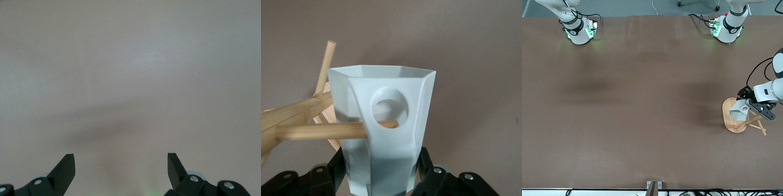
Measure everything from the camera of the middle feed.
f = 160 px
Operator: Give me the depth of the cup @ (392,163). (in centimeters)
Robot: 12.6 centimeters
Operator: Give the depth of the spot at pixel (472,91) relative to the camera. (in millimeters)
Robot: 407 millimeters
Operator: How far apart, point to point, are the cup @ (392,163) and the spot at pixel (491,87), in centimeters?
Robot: 40.0 centimeters
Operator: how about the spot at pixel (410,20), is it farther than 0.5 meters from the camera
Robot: no
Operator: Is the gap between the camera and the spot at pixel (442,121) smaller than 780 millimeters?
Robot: yes
